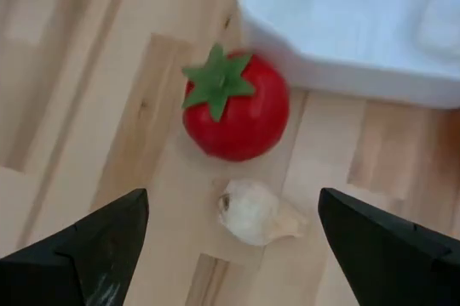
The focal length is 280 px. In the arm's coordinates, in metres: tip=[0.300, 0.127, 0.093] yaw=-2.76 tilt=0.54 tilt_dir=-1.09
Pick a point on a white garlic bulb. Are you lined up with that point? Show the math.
White garlic bulb: pixel (259, 212)
Where the gripper would land: (231, 202)
Gap right in the picture ≈ 0.017 m
Gap up in the picture ≈ -0.006 m
Picture right, in the arm's axes = (cos(yaw), sin(yaw)) = (cos(-2.76), sin(-2.76)) = (-0.928, -0.372)
Picture up, in the arm's axes = (-sin(yaw), cos(yaw)) = (0.372, -0.928)
Move = gap right × picture right + gap up × picture up = 0.017 × (-0.928, -0.372) + (-0.006) × (0.372, -0.928) = (-0.018, -0.001) m
New position = tip + move = (0.300, 0.127) + (-0.018, -0.001) = (0.282, 0.126) m
Distance to move = √((-0.018)² + (-0.001)²) = 0.018 m
Lined up (within 0.02 m)? 0.018 < 0.02, so yes
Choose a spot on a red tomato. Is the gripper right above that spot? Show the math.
Red tomato: pixel (236, 104)
Where the gripper would land: (231, 202)
Gap right in the picture ≈ 0.002 m
Gap up in the picture ≈ 0.052 m
Picture right, in the arm's axes = (cos(yaw), sin(yaw)) = (cos(-2.76), sin(-2.76)) = (-0.928, -0.372)
Picture up, in the arm's axes = (-sin(yaw), cos(yaw)) = (0.372, -0.928)
Move = gap right × picture right + gap up × picture up = 0.002 × (-0.928, -0.372) + 0.052 × (0.372, -0.928) = (0.017, -0.049) m
New position = tip + move = (0.300, 0.127) + (0.017, -0.049) = (0.317, 0.078) m
Distance to move = √(0.017² + (-0.049)²) = 0.052 m
Lined up (within 0.02 m)? 0.052 ≥ 0.02, so no
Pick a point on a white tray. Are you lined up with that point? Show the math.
White tray: pixel (342, 51)
Where the gripper would land: (231, 202)
Gap right in the picture ≈ 0.087 m
Gap up in the picture ≈ 0.115 m
Picture right, in the arm's axes = (cos(yaw), sin(yaw)) = (cos(-2.76), sin(-2.76)) = (-0.928, -0.372)
Picture up, in the arm's axes = (-sin(yaw), cos(yaw)) = (0.372, -0.928)
Move = gap right × picture right + gap up × picture up = 0.087 × (-0.928, -0.372) + 0.115 × (0.372, -0.928) = (-0.038, -0.139) m
New position = tip + move = (0.300, 0.127) + (-0.038, -0.139) = (0.262, -0.012) m
Distance to move = √((-0.038)² + (-0.139)²) = 0.144 m
Lined up (within 0.02 m)? 0.144 ≥ 0.02, so no
